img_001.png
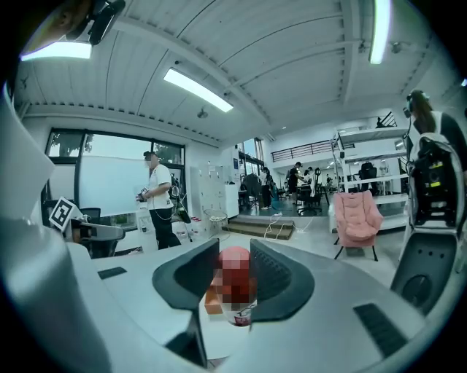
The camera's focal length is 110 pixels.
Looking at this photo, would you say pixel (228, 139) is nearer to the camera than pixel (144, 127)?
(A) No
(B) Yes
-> (A)
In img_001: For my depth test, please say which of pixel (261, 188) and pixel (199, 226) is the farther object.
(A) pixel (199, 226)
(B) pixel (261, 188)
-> (B)
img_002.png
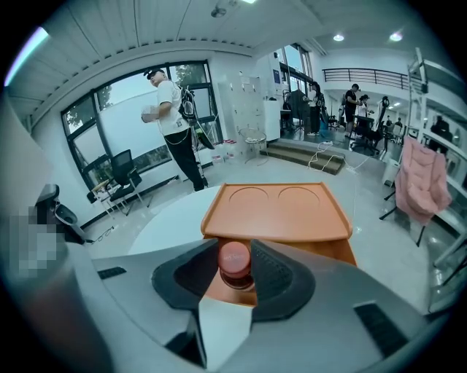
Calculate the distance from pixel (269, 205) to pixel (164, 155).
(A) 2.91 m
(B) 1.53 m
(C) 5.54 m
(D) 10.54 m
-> (A)
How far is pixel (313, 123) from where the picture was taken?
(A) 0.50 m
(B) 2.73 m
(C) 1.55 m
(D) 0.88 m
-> (B)
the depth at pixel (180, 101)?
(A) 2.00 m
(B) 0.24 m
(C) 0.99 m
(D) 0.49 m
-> (C)
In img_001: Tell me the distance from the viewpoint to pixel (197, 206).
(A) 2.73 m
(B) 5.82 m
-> (A)
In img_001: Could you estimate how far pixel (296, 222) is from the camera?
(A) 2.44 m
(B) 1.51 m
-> (A)
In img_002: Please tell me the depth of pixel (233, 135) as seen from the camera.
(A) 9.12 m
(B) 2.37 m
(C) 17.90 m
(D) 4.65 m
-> (B)
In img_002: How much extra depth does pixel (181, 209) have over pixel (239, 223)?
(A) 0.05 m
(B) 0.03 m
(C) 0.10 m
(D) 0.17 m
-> (D)
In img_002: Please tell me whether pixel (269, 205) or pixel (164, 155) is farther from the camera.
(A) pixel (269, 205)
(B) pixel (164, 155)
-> (B)
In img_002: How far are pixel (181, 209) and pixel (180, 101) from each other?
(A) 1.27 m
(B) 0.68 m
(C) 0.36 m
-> (A)
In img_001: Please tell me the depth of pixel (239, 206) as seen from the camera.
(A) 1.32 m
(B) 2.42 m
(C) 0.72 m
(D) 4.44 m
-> (D)
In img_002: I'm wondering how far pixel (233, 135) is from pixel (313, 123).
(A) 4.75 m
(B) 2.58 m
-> (B)
